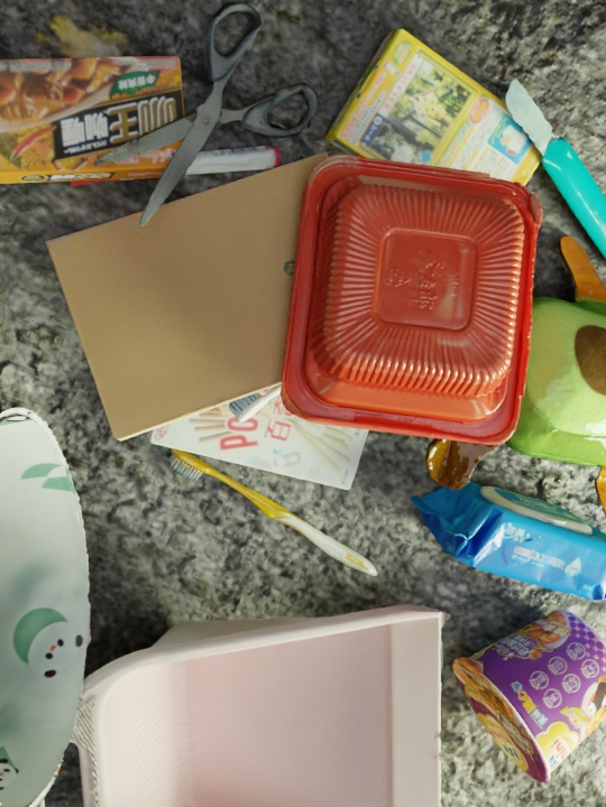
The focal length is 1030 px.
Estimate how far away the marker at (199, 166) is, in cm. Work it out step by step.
Opposite edges: (70, 181), (280, 163)
Real span across the view ≈ 14.4 cm
Span in pixels = √((280 − 70)² + (181 − 163)²) = 211 px
Depth = focal length × real span / span in pixels = 1030 × 14.4 / 211 = 70.3 cm
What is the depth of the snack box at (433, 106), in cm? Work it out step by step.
Opposite edges: (360, 79), (528, 182)
Real span across the view ≈ 14.0 cm
Span in pixels = √((528 − 360)² + (182 − 79)²) = 197 px
Depth = focal length × real span / span in pixels = 1030 × 14.0 / 197 = 73.2 cm
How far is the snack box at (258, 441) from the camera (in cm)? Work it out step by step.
Opposite edges: (155, 428), (355, 476)
Real span across the view ≈ 14.9 cm
Span in pixels = √((355 − 155)² + (476 − 428)²) = 206 px
Depth = focal length × real span / span in pixels = 1030 × 14.9 / 206 = 74.5 cm
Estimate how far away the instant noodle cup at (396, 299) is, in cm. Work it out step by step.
Opposite edges: (425, 165), (391, 431)
Real span across the view ≈ 17.6 cm
Span in pixels = √((425 − 391)² + (431 − 165)²) = 268 px
Depth = focal length × real span / span in pixels = 1030 × 17.6 / 268 = 67.6 cm
